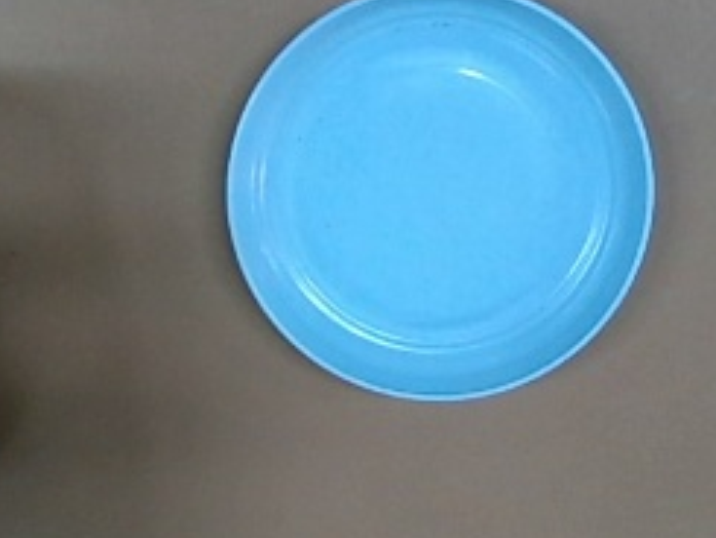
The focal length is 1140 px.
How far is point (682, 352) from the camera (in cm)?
56.1
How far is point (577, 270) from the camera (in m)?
0.55
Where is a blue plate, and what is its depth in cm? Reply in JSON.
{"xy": [442, 159], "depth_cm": 54.3}
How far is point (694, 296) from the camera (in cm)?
55.6
